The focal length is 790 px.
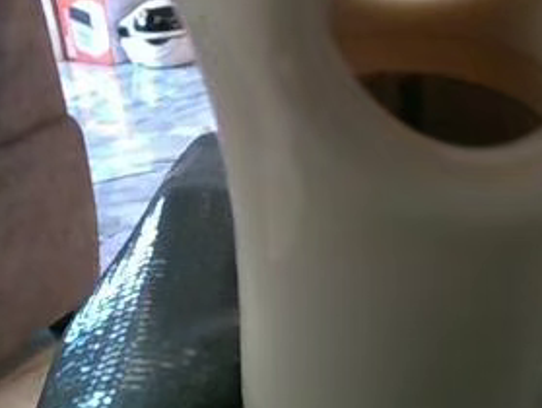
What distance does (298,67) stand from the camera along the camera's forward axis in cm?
5.7

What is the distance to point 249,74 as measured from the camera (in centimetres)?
6.1

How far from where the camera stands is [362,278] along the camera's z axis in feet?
0.218

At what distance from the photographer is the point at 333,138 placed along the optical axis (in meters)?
0.061

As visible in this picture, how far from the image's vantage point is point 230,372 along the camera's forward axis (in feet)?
0.222

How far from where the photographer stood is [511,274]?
2.51 inches

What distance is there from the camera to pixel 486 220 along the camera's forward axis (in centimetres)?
6.3

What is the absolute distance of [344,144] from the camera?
61mm
